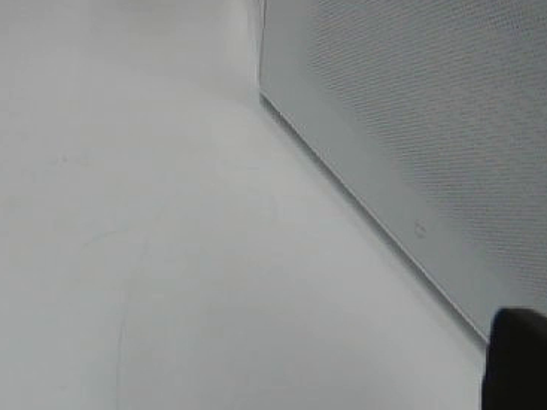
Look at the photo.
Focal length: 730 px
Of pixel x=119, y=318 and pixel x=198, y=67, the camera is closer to pixel x=119, y=318.
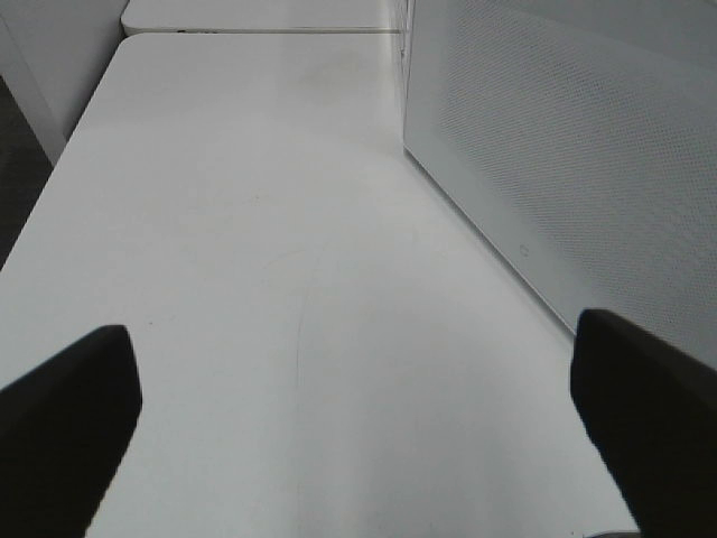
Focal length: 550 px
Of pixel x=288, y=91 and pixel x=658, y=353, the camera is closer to pixel x=658, y=353.
